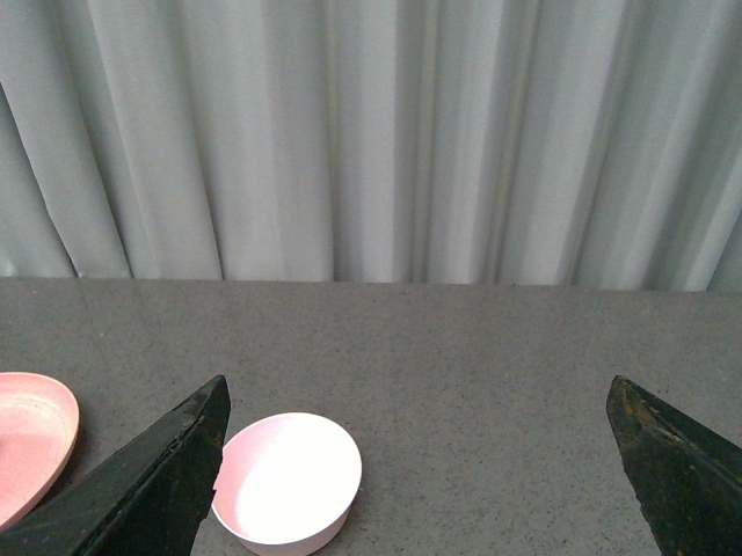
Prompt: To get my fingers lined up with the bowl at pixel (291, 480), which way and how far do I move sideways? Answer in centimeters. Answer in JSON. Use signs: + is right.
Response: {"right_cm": -8.1}

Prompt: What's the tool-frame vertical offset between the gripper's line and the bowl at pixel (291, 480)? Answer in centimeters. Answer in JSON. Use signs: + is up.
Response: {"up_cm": -29.2}

